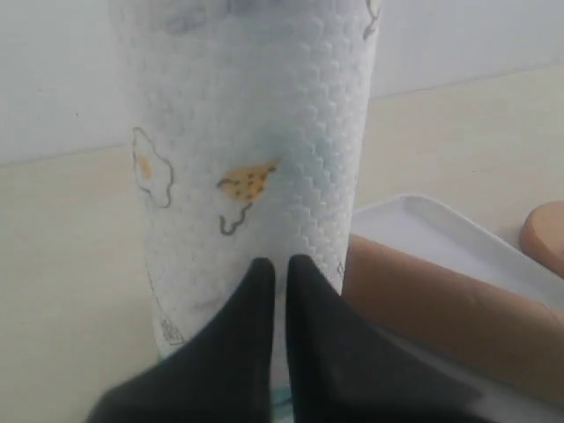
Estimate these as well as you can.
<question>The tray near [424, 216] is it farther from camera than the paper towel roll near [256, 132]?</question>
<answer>yes</answer>
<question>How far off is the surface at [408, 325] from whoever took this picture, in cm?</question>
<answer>Roughly 26.8 cm from the viewpoint.</answer>
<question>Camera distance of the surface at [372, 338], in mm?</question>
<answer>The depth is 76 mm.</answer>
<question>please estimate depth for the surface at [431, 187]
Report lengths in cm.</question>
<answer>Estimated at 45.4 cm.</answer>
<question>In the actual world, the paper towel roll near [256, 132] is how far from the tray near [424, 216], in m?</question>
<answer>That's roughly 0.326 m.</answer>
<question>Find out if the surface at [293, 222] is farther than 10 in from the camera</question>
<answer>no</answer>
